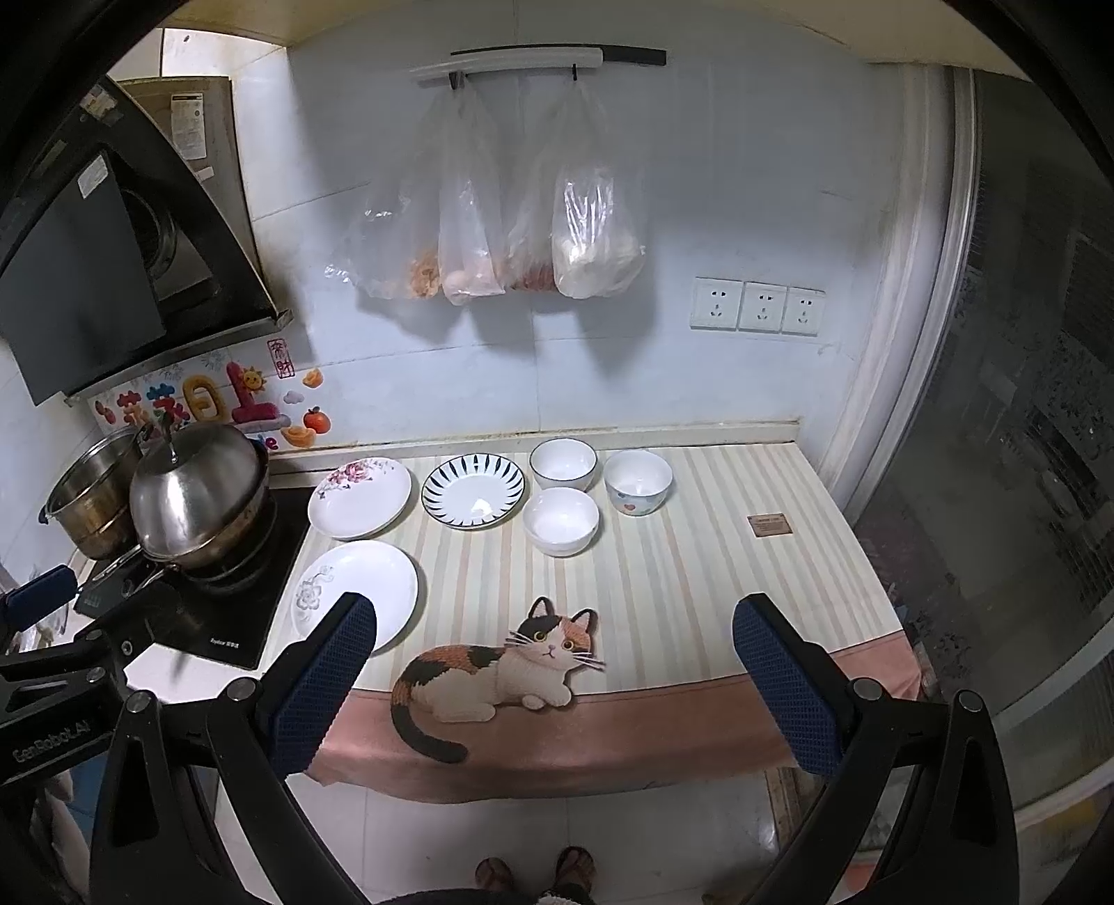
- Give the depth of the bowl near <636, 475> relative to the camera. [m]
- It's about 0.751 meters away.
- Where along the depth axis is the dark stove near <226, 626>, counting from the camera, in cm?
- That's 53.5 centimeters.
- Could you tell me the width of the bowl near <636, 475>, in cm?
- Close to 11.4 centimeters.
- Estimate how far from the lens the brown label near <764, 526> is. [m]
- It's about 0.690 meters away.
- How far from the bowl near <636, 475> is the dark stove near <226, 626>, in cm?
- I'd say 77.3 centimeters.
